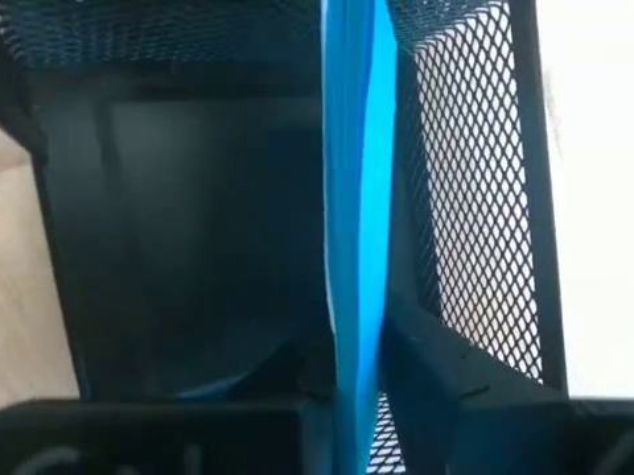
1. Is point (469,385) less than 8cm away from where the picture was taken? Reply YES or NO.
YES
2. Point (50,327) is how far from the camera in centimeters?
approximately 10.9cm
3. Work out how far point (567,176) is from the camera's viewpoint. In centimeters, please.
approximately 18.2cm
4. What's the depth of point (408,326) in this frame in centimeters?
approximately 8.0cm
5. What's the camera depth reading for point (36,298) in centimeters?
approximately 10.8cm
